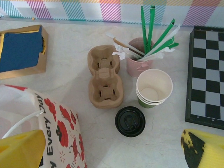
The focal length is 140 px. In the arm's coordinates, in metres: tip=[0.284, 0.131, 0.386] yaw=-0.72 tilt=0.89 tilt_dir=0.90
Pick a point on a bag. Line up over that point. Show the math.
Bag: at (59, 132)
Where the gripper would land: (121, 145)
Gap right in the image ≈ -0.117 m
Gap up in the image ≈ 0.021 m
Image right, in the arm's axes = (cos(yaw), sin(yaw)) = (cos(-0.72), sin(-0.72)) = (0.752, -0.659)
Image up, in the arm's axes = (-sin(yaw), cos(yaw)) = (0.659, 0.752)
Move = gap right × image right + gap up × image up = -0.117 × (0.752, -0.659) + 0.021 × (0.659, 0.752) = (-0.074, 0.093) m
Goal = tip + move = (0.284, 0.131) + (-0.074, 0.093) = (0.210, 0.224) m
Length of the move = √((-0.074)² + 0.093²) = 0.119 m
Lined up before the move (within 0.02 m)? 0.119 ≥ 0.02, so no
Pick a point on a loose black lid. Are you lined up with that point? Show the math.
Loose black lid: at (130, 121)
Where the gripper would land: (121, 145)
Gap right in the image ≈ 0.032 m
Gap up in the image ≈ 0.068 m
Image right, in the arm's axes = (cos(yaw), sin(yaw)) = (cos(-0.72), sin(-0.72)) = (0.752, -0.659)
Image up, in the arm's axes = (-sin(yaw), cos(yaw)) = (0.659, 0.752)
Move = gap right × image right + gap up × image up = 0.032 × (0.752, -0.659) + 0.068 × (0.659, 0.752) = (0.069, 0.030) m
Goal = tip + move = (0.284, 0.131) + (0.069, 0.030) = (0.353, 0.161) m
Length of the move = √(0.069² + 0.030²) = 0.075 m
Lined up (within 0.02 m)? 0.075 ≥ 0.02, so no
